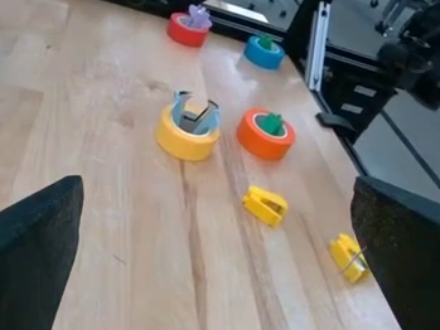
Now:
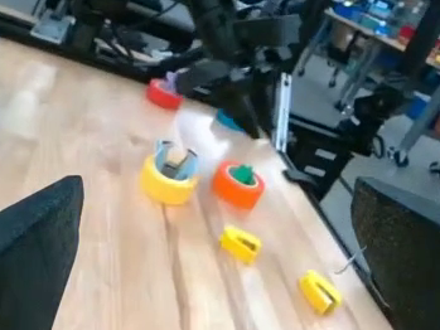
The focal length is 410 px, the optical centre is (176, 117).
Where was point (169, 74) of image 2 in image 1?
[192, 8]
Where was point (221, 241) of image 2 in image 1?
[244, 201]
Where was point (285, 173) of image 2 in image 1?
[319, 117]
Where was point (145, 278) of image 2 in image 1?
[159, 249]
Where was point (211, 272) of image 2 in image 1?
[231, 238]
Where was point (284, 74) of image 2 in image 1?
[322, 4]
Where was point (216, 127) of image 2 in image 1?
[243, 66]
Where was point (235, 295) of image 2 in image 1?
[257, 263]
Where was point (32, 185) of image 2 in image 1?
[36, 146]
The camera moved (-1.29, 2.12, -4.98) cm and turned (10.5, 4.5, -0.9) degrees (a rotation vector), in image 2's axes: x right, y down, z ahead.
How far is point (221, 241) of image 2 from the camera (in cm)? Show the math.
Match in image 1: (244, 201)
Lens distortion: small
With the camera's turn undone = (244, 201) rotated by (-10.5, -4.5, 0.9) degrees = (212, 283)
Parallax in y = 283 − 241 = 42 px
Pixels from centre = 283 − 117 = 166 px
Depth = (focal length × move down − pixels from centre × move ahead) / parallax = (410 × 2.12 − 166 × (-4.98)) / 42 = (869.2 − (-826.68)) / 42 = 1695.88 / 42 = 40.4 cm
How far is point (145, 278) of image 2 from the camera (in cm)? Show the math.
Match in image 1: (159, 249)
Lens distortion: small
With the camera's turn undone = (159, 249) rotated by (-10.5, -4.5, 0.9) degrees = (121, 339)
Parallax in y = 339 − 278 = 61 px
Pixels from centre = 339 − 117 = 222 px
Depth = (focal length × move down − pixels from centre × move ahead) / parallax = (410 × 2.12 − 222 × (-4.98)) / 61 = (869.2 − (-1105.56)) / 61 = 1974.76 / 61 = 32.4 cm
